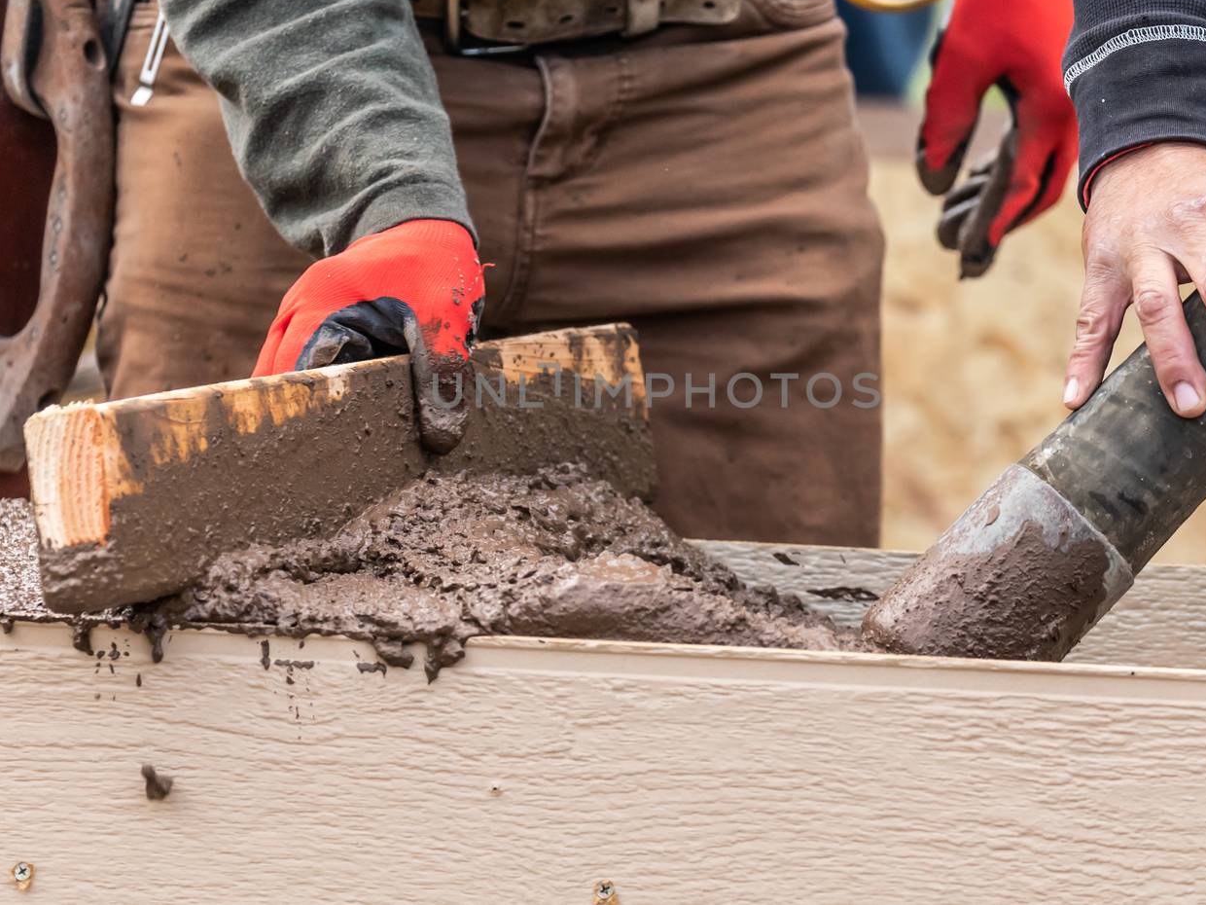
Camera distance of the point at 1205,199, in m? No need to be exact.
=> 0.95
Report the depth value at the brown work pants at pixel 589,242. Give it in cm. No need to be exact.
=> 128
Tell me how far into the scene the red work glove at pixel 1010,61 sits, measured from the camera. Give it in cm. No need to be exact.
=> 138
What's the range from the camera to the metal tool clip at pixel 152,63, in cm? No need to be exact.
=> 125
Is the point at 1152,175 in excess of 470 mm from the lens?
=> yep
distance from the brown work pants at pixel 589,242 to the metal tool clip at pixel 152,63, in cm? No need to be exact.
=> 24
